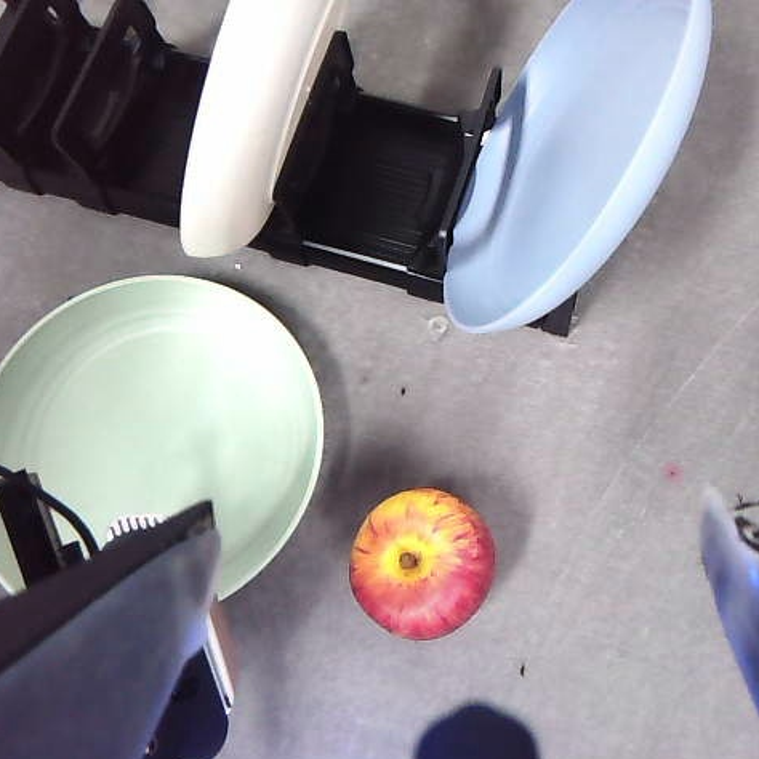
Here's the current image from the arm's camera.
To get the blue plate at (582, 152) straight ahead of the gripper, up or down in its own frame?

up

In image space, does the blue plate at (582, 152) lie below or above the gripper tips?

above

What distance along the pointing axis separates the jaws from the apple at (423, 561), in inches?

6.6 in

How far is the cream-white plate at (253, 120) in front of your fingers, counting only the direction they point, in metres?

0.190 m

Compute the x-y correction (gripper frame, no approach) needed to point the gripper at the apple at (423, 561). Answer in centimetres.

left by 1.9 cm and down by 12.8 cm

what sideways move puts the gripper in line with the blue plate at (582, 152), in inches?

right by 2.4 in

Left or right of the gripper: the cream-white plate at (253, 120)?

left

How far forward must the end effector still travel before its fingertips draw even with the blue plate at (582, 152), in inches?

10.6 in

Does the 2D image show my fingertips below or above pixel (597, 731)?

above

